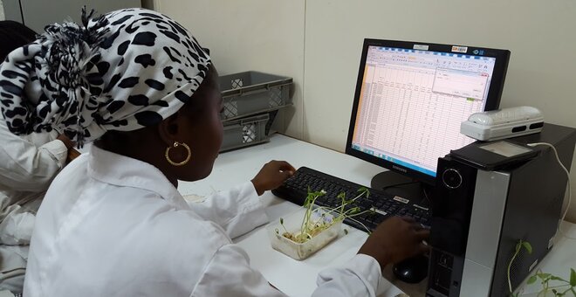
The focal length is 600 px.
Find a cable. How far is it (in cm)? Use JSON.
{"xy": [568, 183], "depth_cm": 151.3}
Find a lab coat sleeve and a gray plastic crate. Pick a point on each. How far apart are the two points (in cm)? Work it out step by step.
Lab coat sleeve: at (233, 210), depth ≈ 156.6 cm
Gray plastic crate: at (253, 93), depth ≈ 205.1 cm
Offset across the image ≈ 35.1 cm
Depth offset = 205.1 - 156.6 = 48.5 cm
Distance = sqrt(offset across the image^2 + depth offset^2) = sqrt(35.1^2 + 48.5^2) = 59.9 cm
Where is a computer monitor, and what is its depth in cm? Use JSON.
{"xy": [419, 104], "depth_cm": 162.5}
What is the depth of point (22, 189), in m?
1.87
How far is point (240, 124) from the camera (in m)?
2.07
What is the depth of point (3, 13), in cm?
248.2
